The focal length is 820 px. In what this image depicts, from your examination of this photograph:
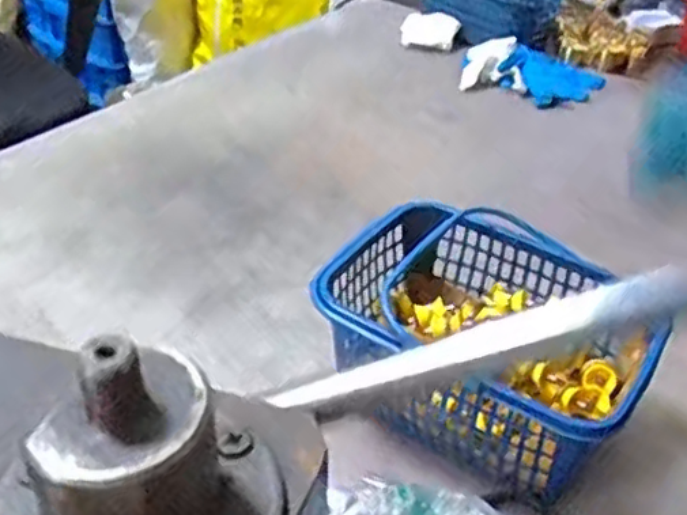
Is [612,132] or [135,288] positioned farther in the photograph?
[612,132]

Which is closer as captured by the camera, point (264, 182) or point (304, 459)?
point (304, 459)

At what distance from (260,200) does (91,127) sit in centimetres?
24.1

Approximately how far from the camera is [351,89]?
1.070 meters

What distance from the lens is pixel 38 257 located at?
0.776 metres

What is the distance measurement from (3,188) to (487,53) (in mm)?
650

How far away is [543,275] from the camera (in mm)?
662

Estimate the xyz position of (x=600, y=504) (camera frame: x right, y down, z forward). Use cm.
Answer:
(18.6, 17.9, 58.6)

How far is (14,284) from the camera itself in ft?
2.451

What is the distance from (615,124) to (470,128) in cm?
22.8

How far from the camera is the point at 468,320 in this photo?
2.090ft

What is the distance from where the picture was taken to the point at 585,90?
3.687 ft

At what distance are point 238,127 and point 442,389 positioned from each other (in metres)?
0.515

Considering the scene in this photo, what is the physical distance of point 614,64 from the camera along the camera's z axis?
1193 mm

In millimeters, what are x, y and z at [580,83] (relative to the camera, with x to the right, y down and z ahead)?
(336, -247, 1133)

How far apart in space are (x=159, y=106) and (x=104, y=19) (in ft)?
2.981

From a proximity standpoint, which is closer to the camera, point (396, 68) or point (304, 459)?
point (304, 459)

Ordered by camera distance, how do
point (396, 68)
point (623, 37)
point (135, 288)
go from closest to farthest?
point (135, 288) < point (396, 68) < point (623, 37)

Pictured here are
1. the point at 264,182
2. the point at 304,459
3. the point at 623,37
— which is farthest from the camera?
the point at 623,37

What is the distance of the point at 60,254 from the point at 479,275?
390 millimetres

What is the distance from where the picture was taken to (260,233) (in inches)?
32.59

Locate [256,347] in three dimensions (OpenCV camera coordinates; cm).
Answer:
(-7.4, 7.6, 70.7)

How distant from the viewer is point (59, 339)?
2.310ft
